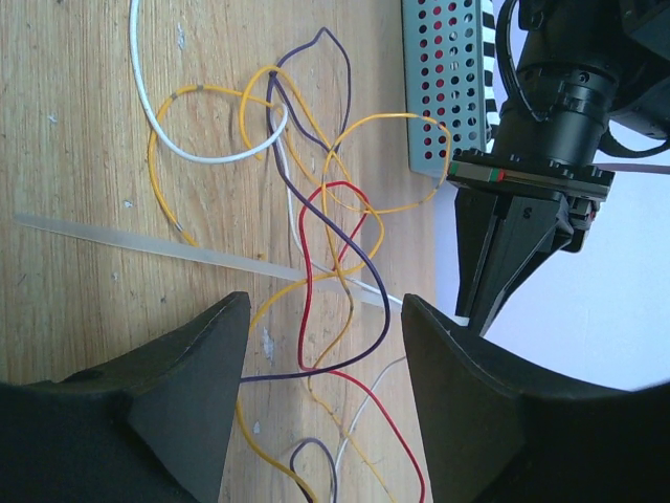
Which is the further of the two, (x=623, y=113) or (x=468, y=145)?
(x=468, y=145)

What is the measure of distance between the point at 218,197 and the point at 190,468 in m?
0.099

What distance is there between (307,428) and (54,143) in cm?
17.9

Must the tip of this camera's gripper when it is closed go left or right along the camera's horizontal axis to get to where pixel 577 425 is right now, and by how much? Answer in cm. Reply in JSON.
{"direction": "right", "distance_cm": 3.4}

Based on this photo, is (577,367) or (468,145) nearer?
(468,145)

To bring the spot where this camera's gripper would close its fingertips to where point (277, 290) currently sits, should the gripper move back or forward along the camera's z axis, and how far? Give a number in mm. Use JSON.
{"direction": "forward", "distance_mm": 50}

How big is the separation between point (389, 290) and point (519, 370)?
29.8 cm

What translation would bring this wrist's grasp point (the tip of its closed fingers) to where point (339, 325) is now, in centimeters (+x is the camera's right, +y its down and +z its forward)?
(0.7, 2.8, 11.9)

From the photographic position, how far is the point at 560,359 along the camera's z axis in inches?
22.86

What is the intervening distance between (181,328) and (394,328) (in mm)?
305

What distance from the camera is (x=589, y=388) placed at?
0.231 ft

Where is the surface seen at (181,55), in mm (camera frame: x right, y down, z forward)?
(-54, -69, 141)

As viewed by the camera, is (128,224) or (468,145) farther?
(468,145)

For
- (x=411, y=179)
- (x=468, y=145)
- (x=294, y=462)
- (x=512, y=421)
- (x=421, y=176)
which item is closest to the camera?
(x=512, y=421)

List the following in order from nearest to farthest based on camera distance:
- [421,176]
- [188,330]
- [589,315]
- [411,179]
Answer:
[188,330], [411,179], [421,176], [589,315]

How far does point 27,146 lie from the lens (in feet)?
0.312

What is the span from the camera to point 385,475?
1.148 feet

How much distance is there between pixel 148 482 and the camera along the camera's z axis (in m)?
0.073

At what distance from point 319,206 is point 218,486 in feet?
0.536

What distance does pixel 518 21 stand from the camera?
9.66 inches

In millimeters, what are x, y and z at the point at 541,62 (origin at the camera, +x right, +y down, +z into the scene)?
(116, -109, 232)

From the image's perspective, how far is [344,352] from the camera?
274 millimetres

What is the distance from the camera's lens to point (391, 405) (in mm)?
371

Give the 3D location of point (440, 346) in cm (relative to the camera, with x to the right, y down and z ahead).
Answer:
(2.5, 2.3, 10.2)

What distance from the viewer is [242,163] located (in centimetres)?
17.3

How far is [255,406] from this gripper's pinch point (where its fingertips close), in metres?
0.064

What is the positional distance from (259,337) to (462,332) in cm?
10.4
